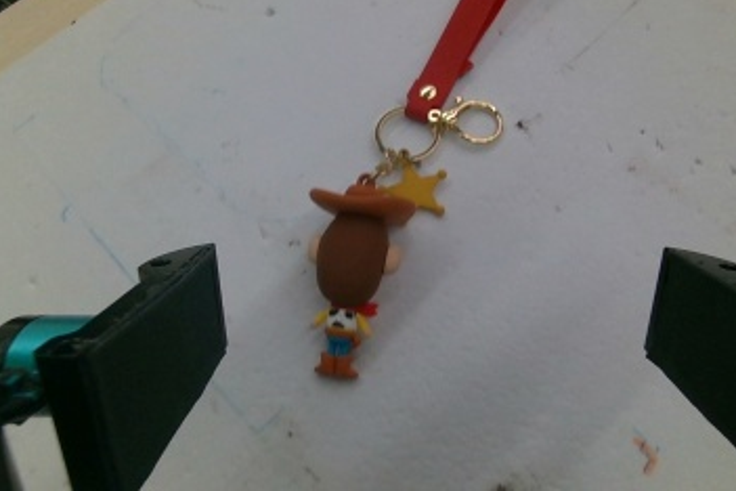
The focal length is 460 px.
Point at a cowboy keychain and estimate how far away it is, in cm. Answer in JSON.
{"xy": [355, 254], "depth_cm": 16.7}
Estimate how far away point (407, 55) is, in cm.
23.3
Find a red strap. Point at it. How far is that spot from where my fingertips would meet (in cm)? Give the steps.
Where the fingertips would meet: at (429, 269), depth ≈ 11.4 cm
Red strap: at (443, 66), depth ≈ 21.7 cm
Forward = object depth - fingertip depth = 21.7 - 11.4 = 10.3 cm
Right of the fingertips ≈ 1.6 cm
Down from the fingertips ≈ -9.0 cm
Total distance = √(forward² + right² + down²) = √(10.3² + 1.6² + (-9.0)²) = 13.8 cm
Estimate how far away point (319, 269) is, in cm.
17.0
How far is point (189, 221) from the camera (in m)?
0.209
